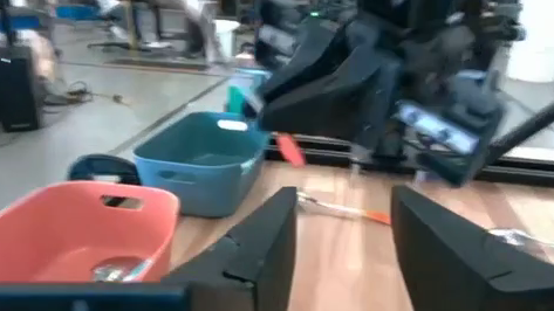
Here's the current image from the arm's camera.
Query: What's the depth to the point at (374,77)?
Result: 20.5 cm.
Query: What's the depth to the point at (517,165)?
Result: 62.5 cm.
Query: What's the depth to the point at (350,283)?
Result: 39.1 cm.
Query: What's the depth to the point at (350,166)?
Result: 64.2 cm.
Query: What's the depth to the point at (391,163)?
Result: 62.3 cm.
Query: What's the depth to the point at (233,246)?
Result: 7.1 cm.
Query: From where this photo was taken, how far away is the point at (522,136)?
Result: 56.3 cm.
Query: Let me check the distance from the point at (350,166) to the point at (350,283).
Result: 27.9 cm.
